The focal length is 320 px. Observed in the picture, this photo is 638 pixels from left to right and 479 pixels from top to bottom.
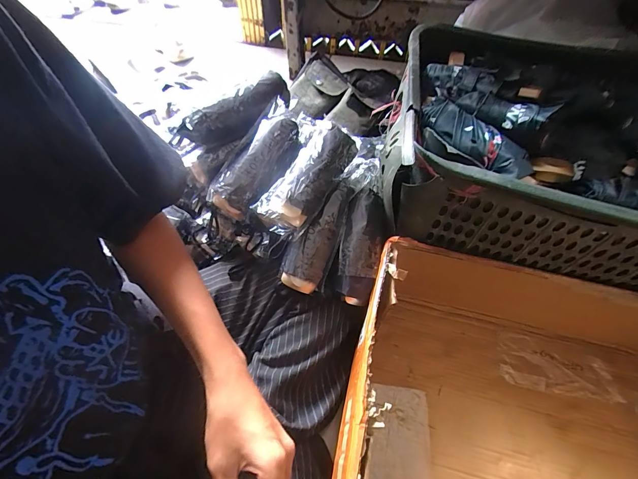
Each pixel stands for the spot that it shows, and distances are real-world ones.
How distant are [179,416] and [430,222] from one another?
40.0cm

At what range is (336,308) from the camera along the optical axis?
46.2 cm

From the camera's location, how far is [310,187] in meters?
0.436

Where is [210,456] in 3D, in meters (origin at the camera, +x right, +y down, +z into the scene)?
(-0.090, 0.180, 0.267)

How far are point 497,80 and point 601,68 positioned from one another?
30.5cm

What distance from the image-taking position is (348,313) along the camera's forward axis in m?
0.473

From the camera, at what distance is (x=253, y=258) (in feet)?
1.683

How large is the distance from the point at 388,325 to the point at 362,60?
3.335 ft

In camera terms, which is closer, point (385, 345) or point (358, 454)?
point (358, 454)

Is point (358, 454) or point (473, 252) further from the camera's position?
point (473, 252)

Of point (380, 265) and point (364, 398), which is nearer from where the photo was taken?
point (364, 398)

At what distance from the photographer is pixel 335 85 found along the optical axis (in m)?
0.795

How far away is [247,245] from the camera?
0.496m

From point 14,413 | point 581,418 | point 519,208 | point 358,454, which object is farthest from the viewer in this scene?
point 581,418

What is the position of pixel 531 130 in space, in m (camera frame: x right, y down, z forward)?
(0.257, -0.131, 0.390)

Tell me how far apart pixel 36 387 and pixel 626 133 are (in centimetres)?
74.8

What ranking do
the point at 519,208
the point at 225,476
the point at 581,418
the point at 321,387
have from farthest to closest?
1. the point at 581,418
2. the point at 321,387
3. the point at 519,208
4. the point at 225,476

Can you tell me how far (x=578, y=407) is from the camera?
1.699ft

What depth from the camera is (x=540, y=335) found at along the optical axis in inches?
22.78

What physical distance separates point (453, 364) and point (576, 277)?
0.761 feet

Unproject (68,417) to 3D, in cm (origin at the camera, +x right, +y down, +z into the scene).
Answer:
(-18.0, 12.8, 23.2)

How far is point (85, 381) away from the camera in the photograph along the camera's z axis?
245mm

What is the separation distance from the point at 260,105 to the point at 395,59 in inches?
33.53
